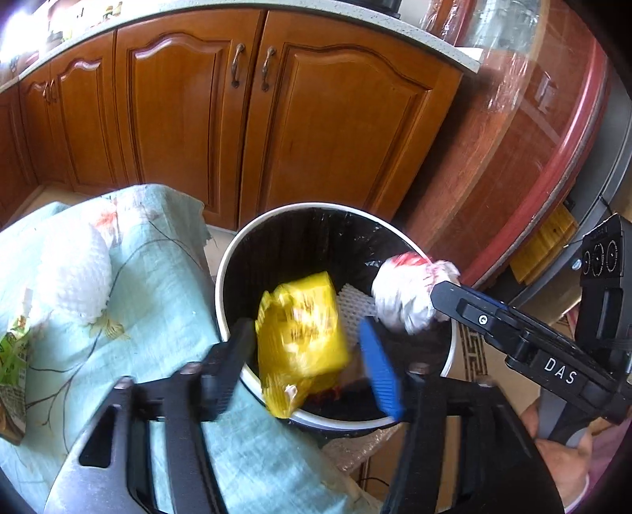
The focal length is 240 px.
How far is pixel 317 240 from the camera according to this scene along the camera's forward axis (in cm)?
25.8

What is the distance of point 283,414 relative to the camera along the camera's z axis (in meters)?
0.113

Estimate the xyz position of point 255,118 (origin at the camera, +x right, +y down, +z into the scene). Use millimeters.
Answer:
(-119, -347, 514)

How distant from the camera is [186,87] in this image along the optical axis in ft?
1.473

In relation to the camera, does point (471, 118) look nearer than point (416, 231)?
Yes

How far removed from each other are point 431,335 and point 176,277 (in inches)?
8.75

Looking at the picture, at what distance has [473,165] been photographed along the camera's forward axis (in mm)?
417

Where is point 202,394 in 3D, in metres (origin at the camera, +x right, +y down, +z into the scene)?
(-0.034, 0.044, 0.067)

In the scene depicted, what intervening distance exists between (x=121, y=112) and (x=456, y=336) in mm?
923

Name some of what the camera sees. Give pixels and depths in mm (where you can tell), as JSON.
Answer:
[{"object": "lumpy white foam mesh sleeve", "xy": [79, 273]}, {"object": "creased green foil wrapper", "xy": [14, 356]}, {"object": "crinkly yellow plastic packet", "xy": [302, 336], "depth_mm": 124}]

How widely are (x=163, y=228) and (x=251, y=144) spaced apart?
44.5 centimetres

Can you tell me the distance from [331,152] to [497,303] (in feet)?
1.793

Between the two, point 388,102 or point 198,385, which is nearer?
point 198,385

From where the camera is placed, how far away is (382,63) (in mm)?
372

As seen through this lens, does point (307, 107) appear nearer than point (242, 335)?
No

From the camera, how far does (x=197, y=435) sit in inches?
1.85

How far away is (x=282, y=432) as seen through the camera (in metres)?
0.129

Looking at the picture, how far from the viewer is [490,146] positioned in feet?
1.164
